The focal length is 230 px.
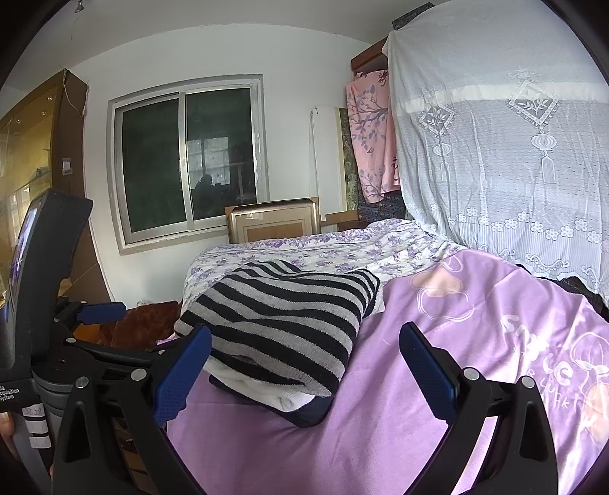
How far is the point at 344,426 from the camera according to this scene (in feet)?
0.644

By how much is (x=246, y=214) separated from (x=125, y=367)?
55.01 inches

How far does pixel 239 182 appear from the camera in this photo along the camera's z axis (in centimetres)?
142.1

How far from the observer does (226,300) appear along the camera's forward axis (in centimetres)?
24.4

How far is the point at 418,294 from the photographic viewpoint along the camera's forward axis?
469mm

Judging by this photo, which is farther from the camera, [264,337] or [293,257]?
[293,257]

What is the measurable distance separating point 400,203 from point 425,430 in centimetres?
122.0

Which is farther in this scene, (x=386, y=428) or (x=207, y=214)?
(x=207, y=214)

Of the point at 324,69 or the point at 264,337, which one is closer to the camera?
the point at 264,337

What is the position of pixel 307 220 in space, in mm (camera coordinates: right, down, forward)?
(14, -218, 1561)

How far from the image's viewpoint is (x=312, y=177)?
59.75 inches

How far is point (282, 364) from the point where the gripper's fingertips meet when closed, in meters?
0.074

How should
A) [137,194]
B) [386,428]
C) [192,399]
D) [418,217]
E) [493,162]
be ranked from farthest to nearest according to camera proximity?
[137,194] → [418,217] → [493,162] → [192,399] → [386,428]

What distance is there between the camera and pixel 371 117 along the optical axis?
3.983 ft

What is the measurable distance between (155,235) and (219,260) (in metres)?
0.931

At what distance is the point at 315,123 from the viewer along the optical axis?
4.452 feet

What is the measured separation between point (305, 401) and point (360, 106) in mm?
1573

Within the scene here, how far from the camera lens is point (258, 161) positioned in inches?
54.37

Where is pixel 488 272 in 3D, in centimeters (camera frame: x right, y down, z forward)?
(52.3, 5.6, 50.2)

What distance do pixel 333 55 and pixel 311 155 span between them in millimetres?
853

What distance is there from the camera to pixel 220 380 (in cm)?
24.6

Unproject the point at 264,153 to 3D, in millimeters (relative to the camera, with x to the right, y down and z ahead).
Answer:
(-260, -634, 1365)

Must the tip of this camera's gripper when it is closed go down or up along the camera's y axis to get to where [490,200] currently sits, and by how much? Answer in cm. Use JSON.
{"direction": "up", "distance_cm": 21.7}

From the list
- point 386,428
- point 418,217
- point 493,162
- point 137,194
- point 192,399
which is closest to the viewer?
point 386,428

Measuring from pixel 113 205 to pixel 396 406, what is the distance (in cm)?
168.1

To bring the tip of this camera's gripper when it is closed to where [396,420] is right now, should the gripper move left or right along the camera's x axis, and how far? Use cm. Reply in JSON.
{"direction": "right", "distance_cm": 10.0}

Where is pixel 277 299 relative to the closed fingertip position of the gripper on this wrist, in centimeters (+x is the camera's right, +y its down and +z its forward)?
(-2.9, 1.2, 10.2)
